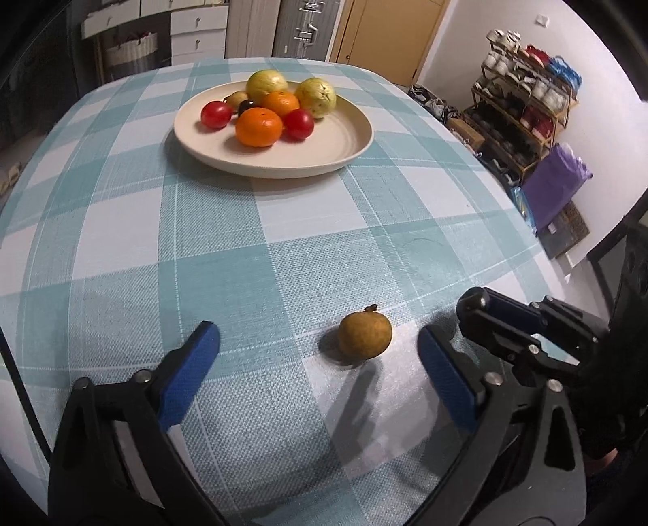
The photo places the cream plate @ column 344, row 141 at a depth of 0.244 m.
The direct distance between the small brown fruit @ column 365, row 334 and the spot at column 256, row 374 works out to 0.061 m.
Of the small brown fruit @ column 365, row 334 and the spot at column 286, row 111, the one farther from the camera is the spot at column 286, row 111.
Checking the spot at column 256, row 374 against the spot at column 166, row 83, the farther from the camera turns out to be the spot at column 166, row 83.
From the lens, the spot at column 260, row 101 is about 0.239 m away.
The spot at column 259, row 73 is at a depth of 0.227 m.
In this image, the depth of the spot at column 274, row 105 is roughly 0.217 m.
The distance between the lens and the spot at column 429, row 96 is 1.851 m.
